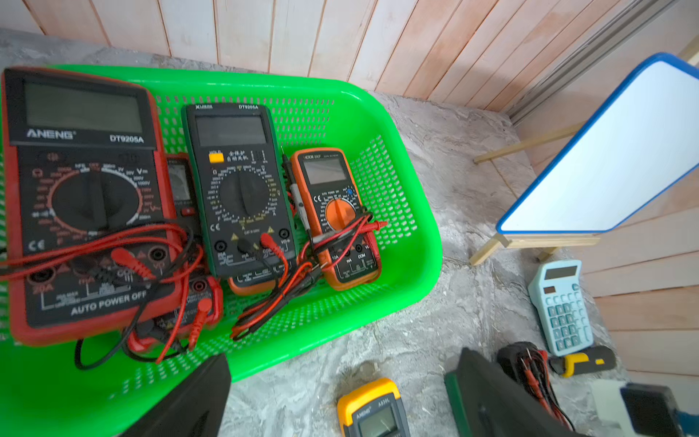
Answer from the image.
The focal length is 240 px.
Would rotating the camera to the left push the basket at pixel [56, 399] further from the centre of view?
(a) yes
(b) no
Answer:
(b) no
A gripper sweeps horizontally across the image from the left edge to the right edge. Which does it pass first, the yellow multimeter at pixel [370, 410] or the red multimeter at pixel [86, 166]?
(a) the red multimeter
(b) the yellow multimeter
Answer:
(a) the red multimeter
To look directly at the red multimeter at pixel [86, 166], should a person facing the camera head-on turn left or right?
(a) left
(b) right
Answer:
(b) right
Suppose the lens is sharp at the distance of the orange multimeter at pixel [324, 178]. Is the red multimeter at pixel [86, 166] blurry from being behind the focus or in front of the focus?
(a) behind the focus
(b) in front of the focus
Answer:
(b) in front of the focus
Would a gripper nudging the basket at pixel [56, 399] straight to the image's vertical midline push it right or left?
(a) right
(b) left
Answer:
(a) right
